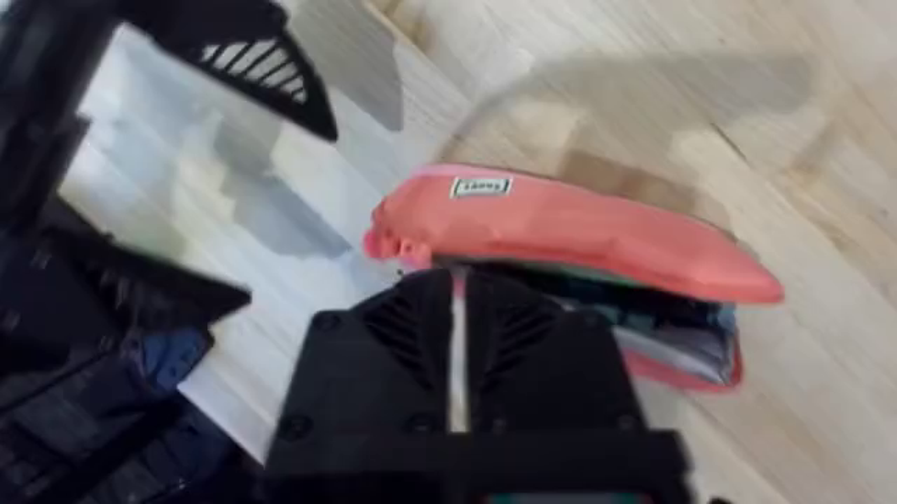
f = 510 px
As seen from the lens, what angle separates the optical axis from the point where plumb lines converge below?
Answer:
Approximately 22 deg.
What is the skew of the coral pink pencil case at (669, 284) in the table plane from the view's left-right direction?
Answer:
Approximately 15 deg.
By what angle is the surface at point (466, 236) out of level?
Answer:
Approximately 65 deg.
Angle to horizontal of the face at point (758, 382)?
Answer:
Approximately 0 deg.
